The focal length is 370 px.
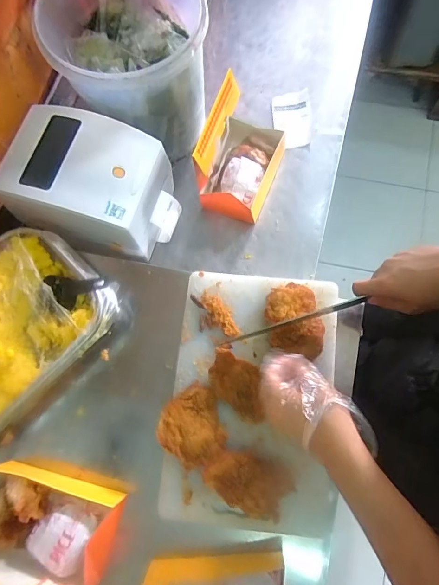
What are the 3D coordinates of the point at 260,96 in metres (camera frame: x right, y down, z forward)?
(0.089, -0.413, 0.807)

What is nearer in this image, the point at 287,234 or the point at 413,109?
the point at 287,234

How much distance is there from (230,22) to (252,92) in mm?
178

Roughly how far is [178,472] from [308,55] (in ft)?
2.784

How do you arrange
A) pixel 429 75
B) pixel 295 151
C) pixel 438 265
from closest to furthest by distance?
pixel 438 265, pixel 295 151, pixel 429 75

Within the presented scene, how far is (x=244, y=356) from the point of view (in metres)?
0.557

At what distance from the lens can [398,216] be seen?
4.966 ft

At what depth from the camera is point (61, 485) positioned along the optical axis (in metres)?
0.503

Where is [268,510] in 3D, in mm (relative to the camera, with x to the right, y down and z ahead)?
(66, 290, 479)

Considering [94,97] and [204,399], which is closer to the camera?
[204,399]

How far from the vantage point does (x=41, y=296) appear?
1.800 feet

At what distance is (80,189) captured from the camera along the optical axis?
0.579 m

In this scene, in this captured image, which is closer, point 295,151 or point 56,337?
point 56,337

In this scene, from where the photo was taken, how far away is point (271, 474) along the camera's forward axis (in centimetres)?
48.9

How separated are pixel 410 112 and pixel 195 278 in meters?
1.482

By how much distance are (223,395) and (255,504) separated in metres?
0.149

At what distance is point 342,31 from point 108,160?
592 millimetres

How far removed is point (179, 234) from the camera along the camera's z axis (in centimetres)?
74.0

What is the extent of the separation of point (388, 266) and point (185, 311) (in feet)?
0.974

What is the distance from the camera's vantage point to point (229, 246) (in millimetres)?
720

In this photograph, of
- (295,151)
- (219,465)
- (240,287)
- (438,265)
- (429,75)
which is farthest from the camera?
(429,75)

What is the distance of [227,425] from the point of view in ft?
1.730

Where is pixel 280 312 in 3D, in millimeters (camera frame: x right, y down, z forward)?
(90, 31, 533)
